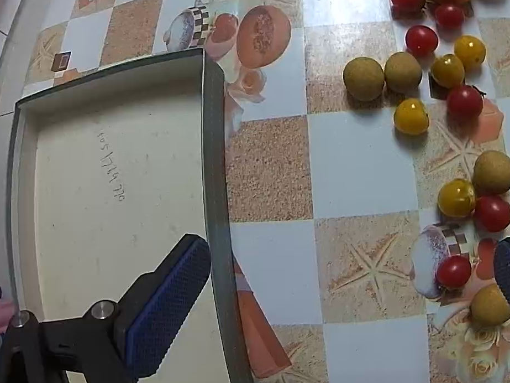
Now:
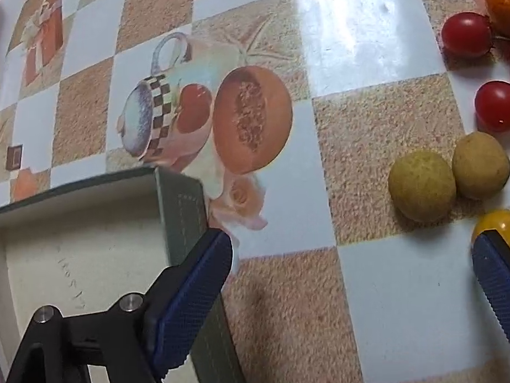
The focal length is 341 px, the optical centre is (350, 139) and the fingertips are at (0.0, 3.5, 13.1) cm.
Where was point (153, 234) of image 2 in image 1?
[190, 103]
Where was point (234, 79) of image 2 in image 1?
[254, 12]
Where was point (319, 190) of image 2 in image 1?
[300, 81]
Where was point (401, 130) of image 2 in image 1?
[357, 51]
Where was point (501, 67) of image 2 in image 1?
[430, 20]
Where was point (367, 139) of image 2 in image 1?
[335, 53]
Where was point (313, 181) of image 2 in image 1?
[297, 75]
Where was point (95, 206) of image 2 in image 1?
[139, 87]
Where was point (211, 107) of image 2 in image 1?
[237, 28]
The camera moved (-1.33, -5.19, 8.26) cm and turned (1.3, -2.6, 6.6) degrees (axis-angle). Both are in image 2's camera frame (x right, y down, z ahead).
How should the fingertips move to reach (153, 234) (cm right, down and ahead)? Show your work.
In image 1: (190, 103)
Lens distortion: too large to triangulate
Depth by eye ≈ 14.1 cm
Right of the camera ≈ -9.6 cm
Down from the camera ≈ 4.6 cm
From the fingertips = (right, down, depth) - fingertips = (-9.6, 4.6, 14.1) - (0.0, 3.5, 13.1) = (-9.6, 1.1, 1.0) cm
Is that point where the fingertips would close? no
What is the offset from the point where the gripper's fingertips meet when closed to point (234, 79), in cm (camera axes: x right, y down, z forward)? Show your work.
In image 1: (254, 12)
Lens distortion: too large to triangulate
Depth by eye ≈ 16.2 cm
Right of the camera ≈ -5.8 cm
Down from the camera ≈ -3.0 cm
From the fingertips = (right, down, depth) - fingertips = (-5.8, -3.0, 16.2) - (0.0, 3.5, 13.1) = (-5.8, -6.5, 3.1) cm
Is that point where the fingertips would close? no
